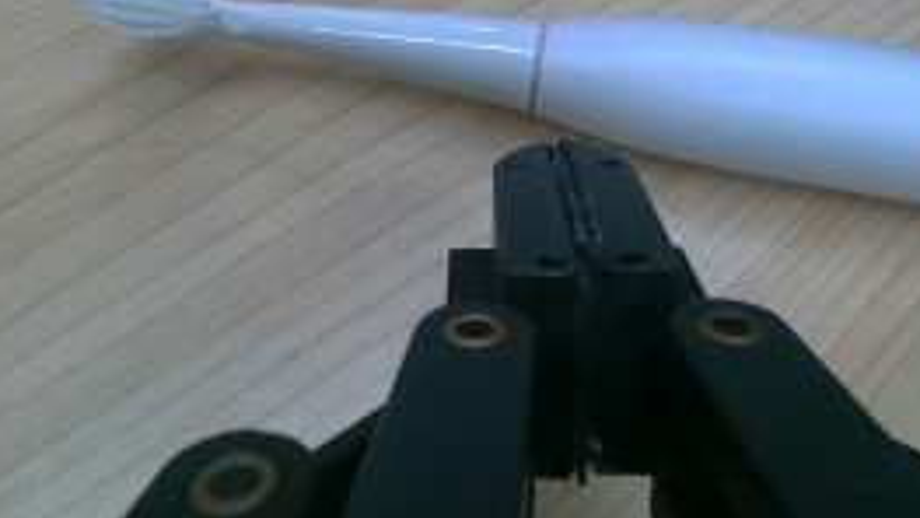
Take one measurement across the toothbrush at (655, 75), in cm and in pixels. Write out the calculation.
Actual span ≈ 2.2 cm
Edge pixels: (644, 148), (665, 21)
Span in pixels = √((665 − 644)² + (148 − 21)²) = 129 px
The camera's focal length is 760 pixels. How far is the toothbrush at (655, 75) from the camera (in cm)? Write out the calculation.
Depth = focal length × actual span ÷ span in pixels = 760 × 2.2 ÷ 129 = 13.0 cm
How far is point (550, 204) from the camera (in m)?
0.092
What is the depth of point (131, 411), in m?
0.118
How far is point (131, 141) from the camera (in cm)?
13.9
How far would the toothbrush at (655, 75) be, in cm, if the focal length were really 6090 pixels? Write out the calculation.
Depth = focal length × actual span ÷ span in pixels = 6090 × 2.2 ÷ 129 = 103.9 cm
